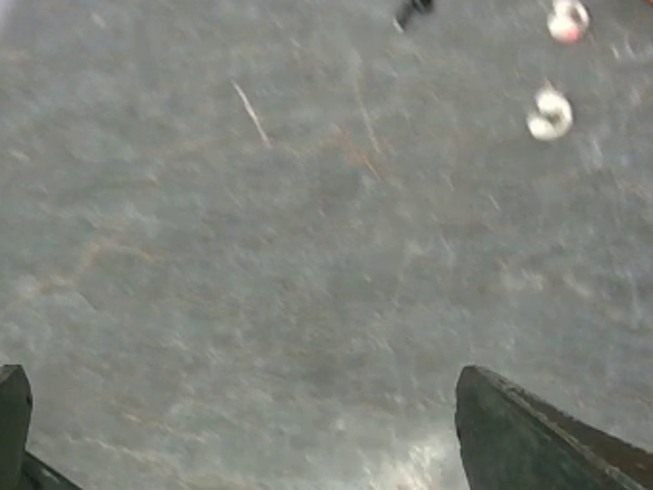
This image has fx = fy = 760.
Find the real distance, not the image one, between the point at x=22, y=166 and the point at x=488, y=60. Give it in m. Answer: That's roughly 0.430 metres.
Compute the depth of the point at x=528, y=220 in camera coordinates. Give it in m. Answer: 0.468 metres, roughly.
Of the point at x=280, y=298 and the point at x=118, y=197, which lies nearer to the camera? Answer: The point at x=280, y=298, by the look of it.
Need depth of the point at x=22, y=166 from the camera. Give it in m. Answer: Close to 0.687 metres.
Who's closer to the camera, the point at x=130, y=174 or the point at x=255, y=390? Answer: Should be the point at x=255, y=390.
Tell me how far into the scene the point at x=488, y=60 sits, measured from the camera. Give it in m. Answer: Around 0.518 metres.
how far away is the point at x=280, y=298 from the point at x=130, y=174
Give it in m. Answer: Best guess: 0.193 metres.
